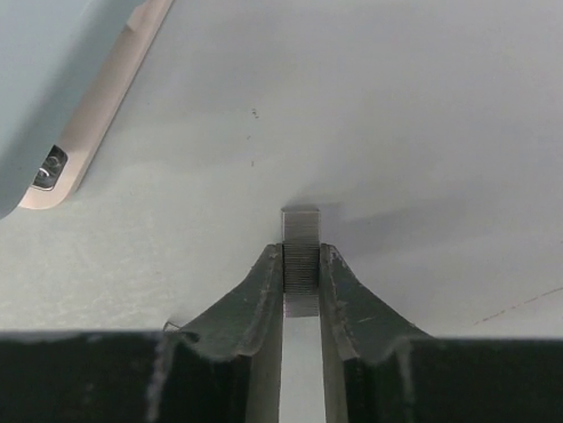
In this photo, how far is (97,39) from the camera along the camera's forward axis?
10.1cm

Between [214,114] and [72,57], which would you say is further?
[214,114]

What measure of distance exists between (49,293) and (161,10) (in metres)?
0.097

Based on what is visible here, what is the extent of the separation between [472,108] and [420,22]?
0.034m

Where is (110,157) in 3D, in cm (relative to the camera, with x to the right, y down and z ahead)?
(-5.5, -1.7, 14.5)

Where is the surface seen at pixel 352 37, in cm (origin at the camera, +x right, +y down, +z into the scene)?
(2.3, -5.7, 14.4)

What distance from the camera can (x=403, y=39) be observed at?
5.69 inches

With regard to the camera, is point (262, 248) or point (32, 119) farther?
point (262, 248)

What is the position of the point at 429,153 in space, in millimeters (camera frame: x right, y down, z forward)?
(51, -20, 151)

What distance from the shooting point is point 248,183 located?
14.9 cm

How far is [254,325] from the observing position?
3.25 inches

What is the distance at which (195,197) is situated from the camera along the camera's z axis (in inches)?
5.84

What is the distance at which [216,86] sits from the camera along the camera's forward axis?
0.471 ft

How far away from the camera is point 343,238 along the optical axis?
0.153m

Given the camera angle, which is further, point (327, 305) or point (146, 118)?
point (146, 118)

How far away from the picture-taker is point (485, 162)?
0.153 metres

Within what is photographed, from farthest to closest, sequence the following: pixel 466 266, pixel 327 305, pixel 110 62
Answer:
pixel 466 266
pixel 110 62
pixel 327 305

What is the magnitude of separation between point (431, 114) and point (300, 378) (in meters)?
0.103

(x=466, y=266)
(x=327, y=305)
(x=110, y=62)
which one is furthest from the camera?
(x=466, y=266)

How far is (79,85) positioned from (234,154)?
0.055 meters

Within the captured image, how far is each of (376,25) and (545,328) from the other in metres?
0.127

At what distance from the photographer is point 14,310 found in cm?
15.0

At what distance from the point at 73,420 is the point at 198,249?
0.394 feet
